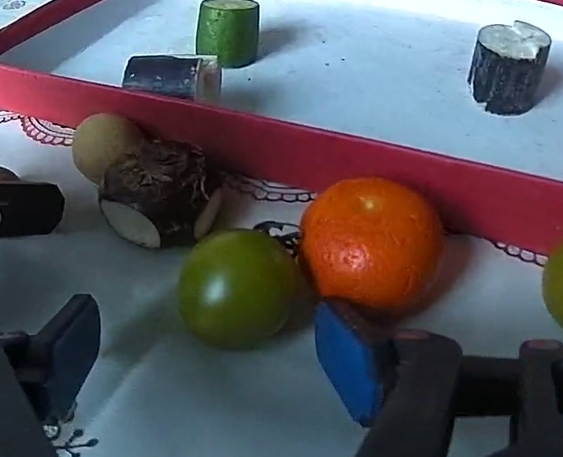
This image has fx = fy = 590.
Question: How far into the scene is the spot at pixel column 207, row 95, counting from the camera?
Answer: That's 240 millimetres.

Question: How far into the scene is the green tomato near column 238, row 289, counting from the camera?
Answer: That's 155 millimetres.

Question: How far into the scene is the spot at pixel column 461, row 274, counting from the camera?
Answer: That's 188 millimetres.

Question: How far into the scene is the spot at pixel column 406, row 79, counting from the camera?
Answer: That's 280 millimetres.

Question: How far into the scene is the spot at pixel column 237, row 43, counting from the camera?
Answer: That's 291 millimetres.

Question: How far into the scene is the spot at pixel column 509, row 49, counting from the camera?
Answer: That's 237 millimetres.

